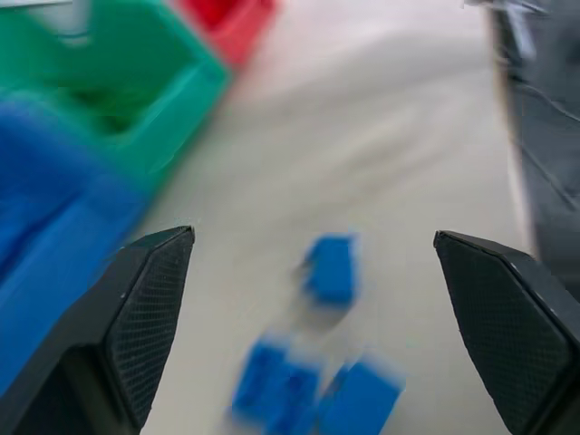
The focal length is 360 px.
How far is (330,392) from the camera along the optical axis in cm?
14.1

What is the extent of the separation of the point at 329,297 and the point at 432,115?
16.2 cm

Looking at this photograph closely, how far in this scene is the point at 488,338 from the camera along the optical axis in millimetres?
76

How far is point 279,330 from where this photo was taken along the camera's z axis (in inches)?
6.56

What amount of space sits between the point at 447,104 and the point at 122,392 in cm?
27.0

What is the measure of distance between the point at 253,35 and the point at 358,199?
0.19 metres

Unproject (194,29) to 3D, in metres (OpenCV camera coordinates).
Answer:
(-0.067, -0.134, 0.249)

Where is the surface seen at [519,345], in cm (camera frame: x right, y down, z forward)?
(4.3, 2.4, 6.7)

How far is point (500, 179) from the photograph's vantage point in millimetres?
208

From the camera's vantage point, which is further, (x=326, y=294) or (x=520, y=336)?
(x=326, y=294)

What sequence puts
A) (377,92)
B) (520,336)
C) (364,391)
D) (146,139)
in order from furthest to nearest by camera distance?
(377,92)
(146,139)
(364,391)
(520,336)

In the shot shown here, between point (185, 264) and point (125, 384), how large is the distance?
0.04m

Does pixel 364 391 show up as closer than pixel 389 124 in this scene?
Yes

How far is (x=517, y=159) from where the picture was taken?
0.22m

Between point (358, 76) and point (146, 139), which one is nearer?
point (146, 139)

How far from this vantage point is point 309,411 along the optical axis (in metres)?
0.14

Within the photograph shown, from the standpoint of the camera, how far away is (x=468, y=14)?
0.34 metres

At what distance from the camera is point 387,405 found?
129 millimetres

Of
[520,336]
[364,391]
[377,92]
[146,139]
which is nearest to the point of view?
[520,336]

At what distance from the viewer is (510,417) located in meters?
0.07

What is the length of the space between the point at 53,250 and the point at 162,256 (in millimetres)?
110

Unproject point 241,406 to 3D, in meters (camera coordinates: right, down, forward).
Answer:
(-0.019, 0.075, 0.141)

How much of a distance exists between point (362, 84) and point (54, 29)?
0.773 ft
